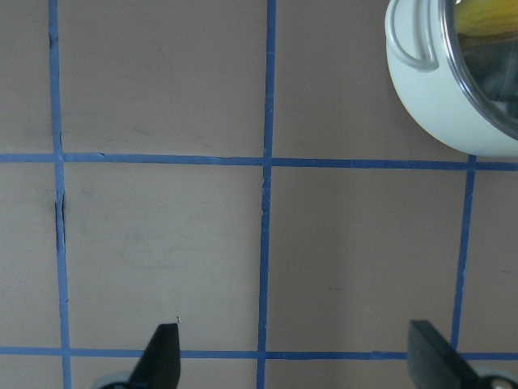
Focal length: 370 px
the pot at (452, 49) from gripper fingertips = 25.6 centimeters
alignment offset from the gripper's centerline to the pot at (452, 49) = 13.7 centimeters to the right, then 15.8 centimeters up
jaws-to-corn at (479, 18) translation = 19.1 centimeters to the right, then 20.2 centimeters up, then 20.8 centimeters forward
